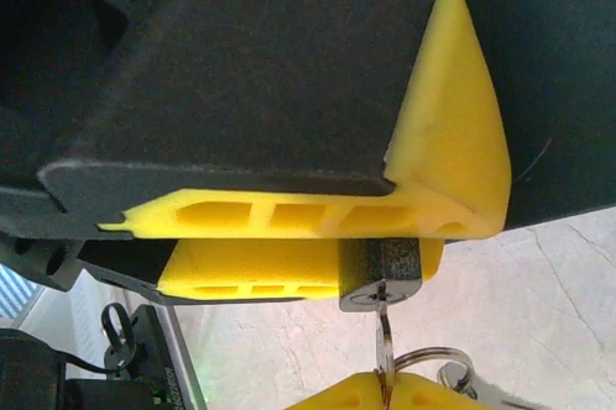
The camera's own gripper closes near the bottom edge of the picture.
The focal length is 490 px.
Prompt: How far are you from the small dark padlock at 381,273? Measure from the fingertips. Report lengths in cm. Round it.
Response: That's about 3 cm.

